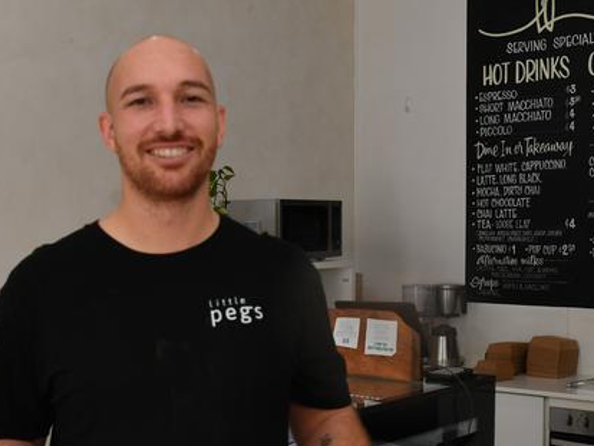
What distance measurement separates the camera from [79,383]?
1394mm

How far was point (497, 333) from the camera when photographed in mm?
4612

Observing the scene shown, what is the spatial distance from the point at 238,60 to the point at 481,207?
4.41ft

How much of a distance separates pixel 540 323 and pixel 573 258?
340 millimetres

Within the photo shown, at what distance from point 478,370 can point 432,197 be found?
40.2 inches

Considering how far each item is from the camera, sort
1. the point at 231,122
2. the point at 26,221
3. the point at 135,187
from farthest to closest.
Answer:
1. the point at 231,122
2. the point at 26,221
3. the point at 135,187

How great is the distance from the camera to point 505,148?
4.62m

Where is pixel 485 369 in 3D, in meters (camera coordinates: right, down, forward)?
(0.81, 0.63, 4.19)

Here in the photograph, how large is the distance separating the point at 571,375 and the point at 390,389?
6.19ft

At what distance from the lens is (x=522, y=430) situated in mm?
4035

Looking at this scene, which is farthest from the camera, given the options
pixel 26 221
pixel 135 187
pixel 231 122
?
pixel 231 122

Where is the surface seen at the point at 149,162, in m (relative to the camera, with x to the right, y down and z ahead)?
(-0.21, -0.09, 1.42)

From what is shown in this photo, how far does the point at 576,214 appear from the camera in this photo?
14.4 feet

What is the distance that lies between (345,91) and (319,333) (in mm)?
3648

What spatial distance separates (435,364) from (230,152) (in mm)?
1299

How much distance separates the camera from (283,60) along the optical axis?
4665mm

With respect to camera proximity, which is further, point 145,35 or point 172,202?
point 145,35

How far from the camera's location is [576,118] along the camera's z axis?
4.40m

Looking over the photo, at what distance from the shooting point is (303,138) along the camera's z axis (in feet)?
15.7

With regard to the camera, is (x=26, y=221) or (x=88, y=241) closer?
(x=88, y=241)

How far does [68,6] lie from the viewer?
12.1ft

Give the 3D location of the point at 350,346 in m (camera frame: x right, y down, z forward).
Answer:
(0.16, 0.37, 2.90)

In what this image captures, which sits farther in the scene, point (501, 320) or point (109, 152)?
point (501, 320)
